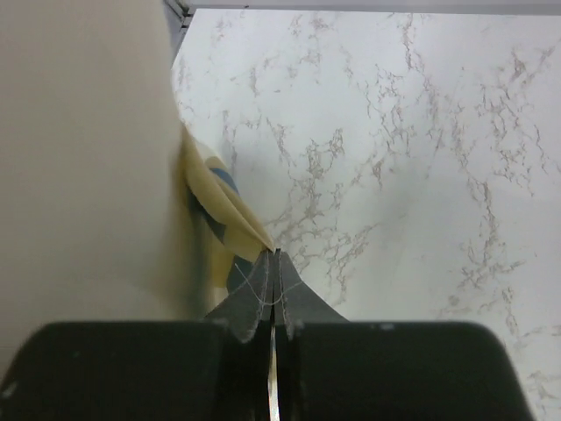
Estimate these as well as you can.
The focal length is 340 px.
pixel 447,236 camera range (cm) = 46.4
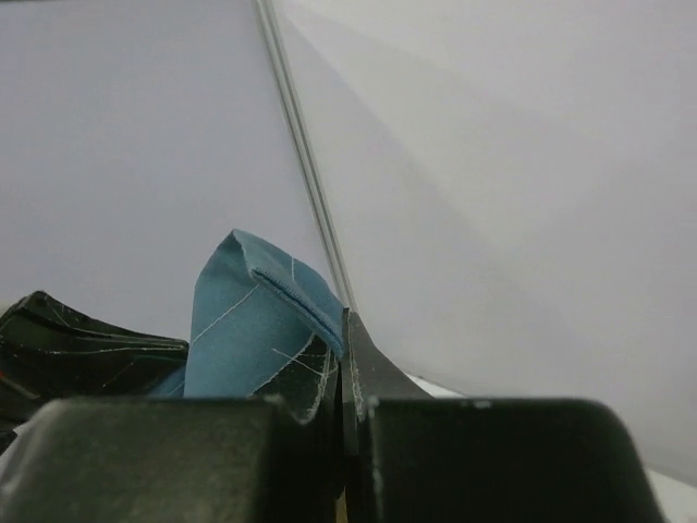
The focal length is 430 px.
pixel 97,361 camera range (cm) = 31.2
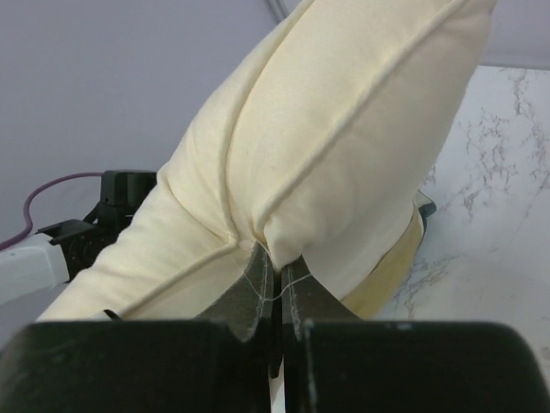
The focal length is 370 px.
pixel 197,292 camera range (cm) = 14.0
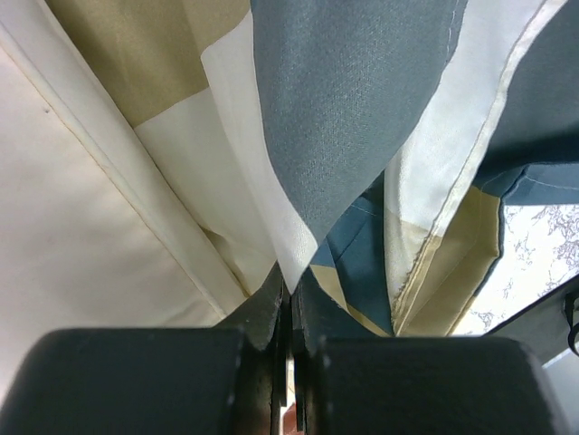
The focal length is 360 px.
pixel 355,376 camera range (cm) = 3.2
